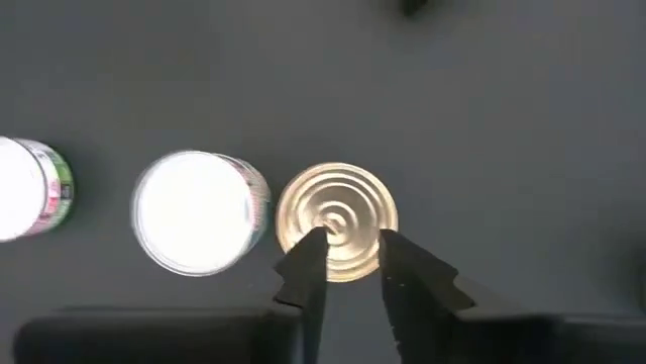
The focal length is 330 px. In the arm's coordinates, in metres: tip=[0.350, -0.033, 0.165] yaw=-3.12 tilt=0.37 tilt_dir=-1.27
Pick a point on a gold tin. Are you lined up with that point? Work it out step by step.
Gold tin: pixel (335, 197)
Spot straight below the gripper: (356, 209)
Gap right in the picture ≈ -0.015 m
Gap up in the picture ≈ 0.009 m
Picture right, in the arm's axes = (cos(yaw), sin(yaw)) = (cos(-3.12), sin(-3.12)) = (-1.000, -0.022)
Picture up, in the arm's axes = (-sin(yaw), cos(yaw)) = (0.022, -1.000)
Move = gap right × picture right + gap up × picture up = -0.015 × (-1.000, -0.022) + 0.009 × (0.022, -1.000) = (0.015, -0.009) m
Goal = tip + move = (0.350, -0.033) + (0.015, -0.009) = (0.365, -0.042) m
Distance to move = √(0.015² + (-0.009)²) = 0.017 m
Lined up (within 0.02 m)? 0.017 < 0.02, so yes
